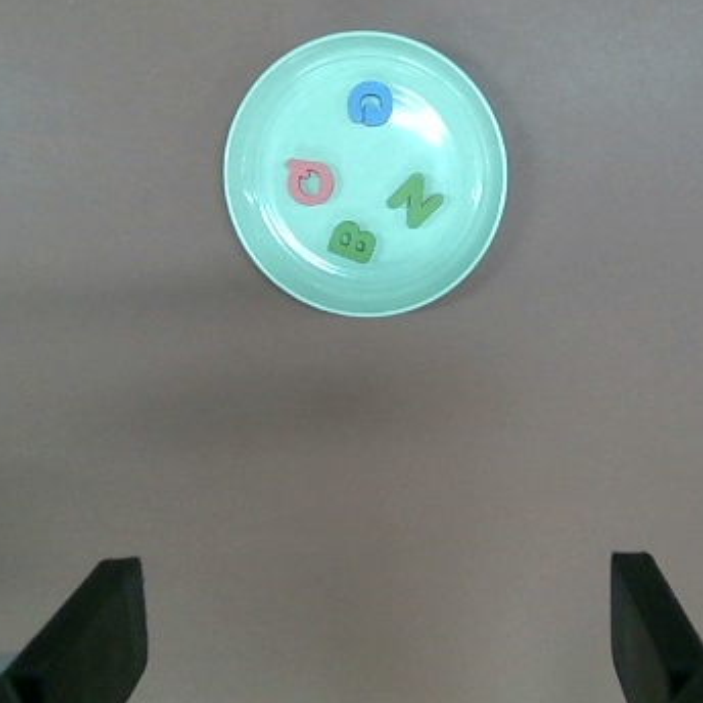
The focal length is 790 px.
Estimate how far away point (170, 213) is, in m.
0.59
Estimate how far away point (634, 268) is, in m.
0.58
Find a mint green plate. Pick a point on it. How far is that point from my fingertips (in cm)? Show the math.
Where the fingertips would meet: pixel (377, 569), depth ≈ 16.4 cm
Mint green plate: pixel (364, 150), depth ≈ 57.0 cm
Ahead = object depth - fingertip depth = 57.0 - 16.4 = 40.6 cm
Right of the fingertips ≈ -3.6 cm
Down from the fingertips ≈ -15.4 cm
Total distance = sqrt(ahead^2 + right^2 + down^2) = sqrt(40.6^2 + (-3.6)^2 + (-15.4)^2) = 43.6 cm
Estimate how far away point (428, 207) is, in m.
0.57
